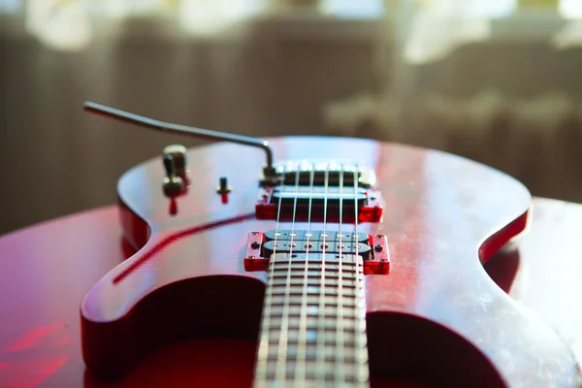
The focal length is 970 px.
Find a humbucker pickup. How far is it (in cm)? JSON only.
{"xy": [316, 247], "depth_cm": 63.1}
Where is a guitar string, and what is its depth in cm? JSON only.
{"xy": [284, 317], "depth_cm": 54.5}
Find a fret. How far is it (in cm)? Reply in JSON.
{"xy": [315, 369], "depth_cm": 50.4}
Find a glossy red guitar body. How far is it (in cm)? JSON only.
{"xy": [403, 301], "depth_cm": 58.3}
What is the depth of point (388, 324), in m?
0.579
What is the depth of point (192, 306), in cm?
62.1
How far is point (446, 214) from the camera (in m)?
0.715
